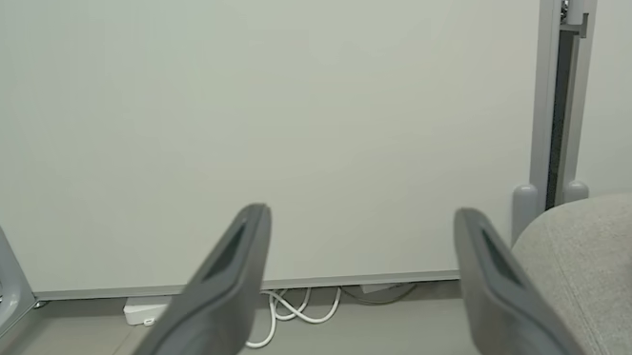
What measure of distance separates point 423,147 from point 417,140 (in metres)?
0.016

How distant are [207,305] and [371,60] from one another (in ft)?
2.143

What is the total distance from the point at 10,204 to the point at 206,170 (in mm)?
380

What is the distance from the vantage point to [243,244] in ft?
0.315

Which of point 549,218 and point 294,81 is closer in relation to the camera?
point 549,218

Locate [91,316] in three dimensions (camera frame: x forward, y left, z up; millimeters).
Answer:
(1001, 465, -290)

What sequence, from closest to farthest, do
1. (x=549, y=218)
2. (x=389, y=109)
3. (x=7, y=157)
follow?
(x=549, y=218)
(x=389, y=109)
(x=7, y=157)

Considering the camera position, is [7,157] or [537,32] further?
[7,157]

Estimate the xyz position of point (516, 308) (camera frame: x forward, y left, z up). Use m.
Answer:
(0.075, -0.034, -0.022)

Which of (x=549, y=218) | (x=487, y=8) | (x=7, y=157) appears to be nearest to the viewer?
(x=549, y=218)

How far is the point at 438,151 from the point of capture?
73.8cm

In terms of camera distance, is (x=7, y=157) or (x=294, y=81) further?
(x=7, y=157)

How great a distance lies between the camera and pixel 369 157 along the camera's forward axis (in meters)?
0.757

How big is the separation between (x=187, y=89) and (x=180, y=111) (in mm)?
39

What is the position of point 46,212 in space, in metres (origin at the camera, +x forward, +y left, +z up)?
(0.885, 0.486, -0.065)

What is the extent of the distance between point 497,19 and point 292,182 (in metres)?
0.405

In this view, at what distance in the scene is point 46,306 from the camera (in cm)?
105.6

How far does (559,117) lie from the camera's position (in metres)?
0.703

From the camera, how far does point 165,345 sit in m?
0.073

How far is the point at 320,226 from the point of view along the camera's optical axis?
0.822 meters

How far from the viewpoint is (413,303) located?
2.888 ft

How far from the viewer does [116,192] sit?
848 mm

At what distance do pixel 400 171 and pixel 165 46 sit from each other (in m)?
0.408
